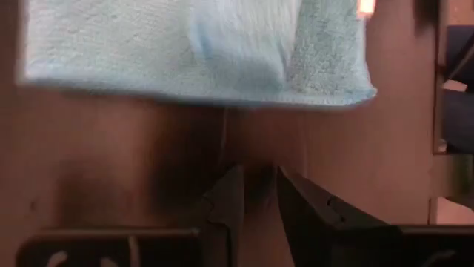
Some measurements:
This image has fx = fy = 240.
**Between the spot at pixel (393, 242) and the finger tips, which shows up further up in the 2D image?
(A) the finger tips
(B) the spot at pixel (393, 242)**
A

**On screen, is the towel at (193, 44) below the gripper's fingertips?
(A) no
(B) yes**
A

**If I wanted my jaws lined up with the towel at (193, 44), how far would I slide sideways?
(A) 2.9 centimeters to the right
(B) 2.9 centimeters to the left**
B

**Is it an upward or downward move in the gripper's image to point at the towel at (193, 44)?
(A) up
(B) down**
A

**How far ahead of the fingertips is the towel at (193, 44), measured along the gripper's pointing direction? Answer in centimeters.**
1.0 centimeters

